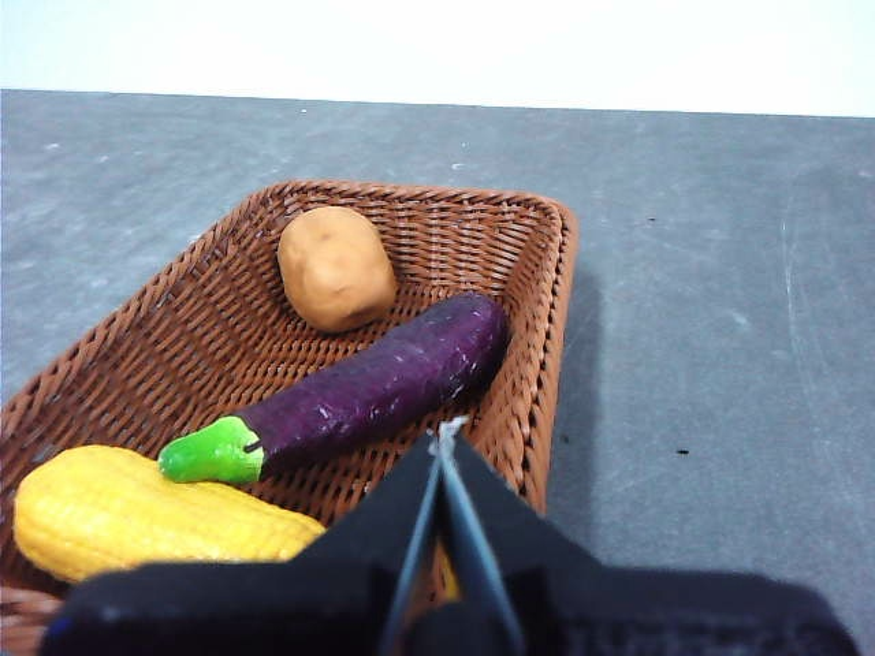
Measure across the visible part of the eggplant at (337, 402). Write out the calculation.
Actual size ≈ 3.4 cm
Edges: (321, 370), (359, 445)
Size in the image = √((359 - 321)² + (445 - 370)²) = 84 px
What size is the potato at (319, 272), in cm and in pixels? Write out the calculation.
Actual size ≈ 5.4 cm
Edges: (284, 283), (386, 253)
Size in the image = √((386 - 284)² + (283 - 253)²) = 106 px
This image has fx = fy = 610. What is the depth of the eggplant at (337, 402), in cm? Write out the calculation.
Distance from the camera = focal length · actual size / size in the image = 610 · 3.4 / 84 = 24.7 cm
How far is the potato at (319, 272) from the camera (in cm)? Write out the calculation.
Distance from the camera = focal length · actual size / size in the image = 610 · 5.4 / 106 = 31.1 cm
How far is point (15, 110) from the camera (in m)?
0.73
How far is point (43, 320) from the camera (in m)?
0.38
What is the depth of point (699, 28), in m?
0.63
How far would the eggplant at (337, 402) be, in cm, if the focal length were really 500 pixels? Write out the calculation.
Distance from the camera = focal length · actual size / size in the image = 500 · 3.4 / 84 = 20.2 cm
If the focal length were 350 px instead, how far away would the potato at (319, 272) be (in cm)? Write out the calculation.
Distance from the camera = focal length · actual size / size in the image = 350 · 5.4 / 106 = 17.8 cm
